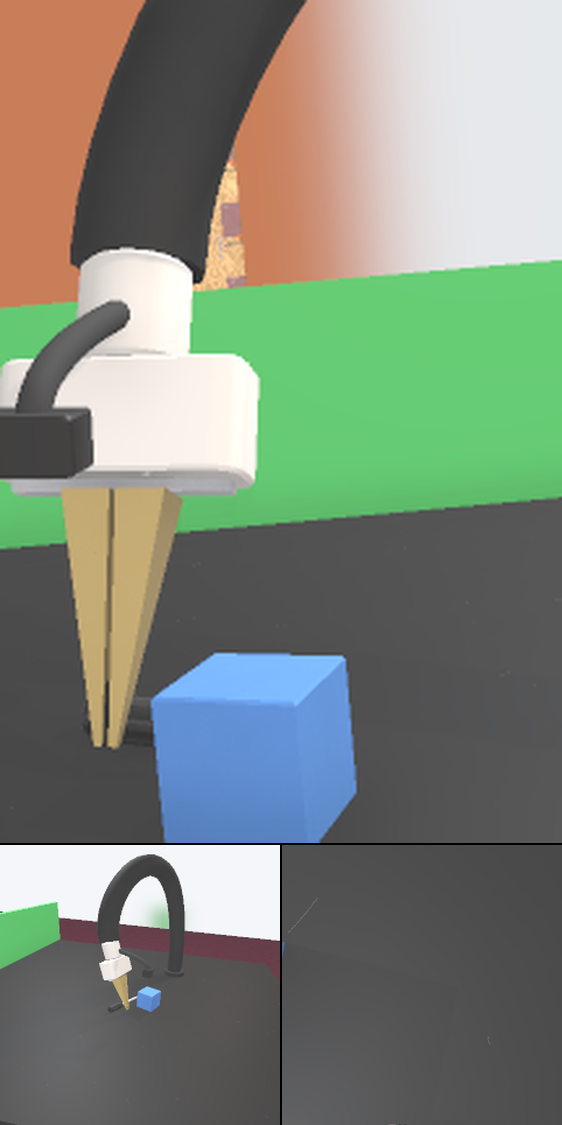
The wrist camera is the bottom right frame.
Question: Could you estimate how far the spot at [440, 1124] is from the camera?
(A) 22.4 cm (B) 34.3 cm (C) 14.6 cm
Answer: C

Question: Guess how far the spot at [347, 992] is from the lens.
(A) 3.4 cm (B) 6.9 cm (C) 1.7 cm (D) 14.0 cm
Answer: D

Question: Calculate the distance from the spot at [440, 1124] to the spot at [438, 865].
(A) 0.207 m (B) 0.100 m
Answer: B

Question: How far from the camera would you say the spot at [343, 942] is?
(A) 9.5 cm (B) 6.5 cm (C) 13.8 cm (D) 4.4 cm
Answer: C

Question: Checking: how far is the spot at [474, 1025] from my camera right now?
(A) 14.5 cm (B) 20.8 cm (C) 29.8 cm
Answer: A

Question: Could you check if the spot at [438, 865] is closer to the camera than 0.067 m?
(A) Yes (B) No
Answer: B

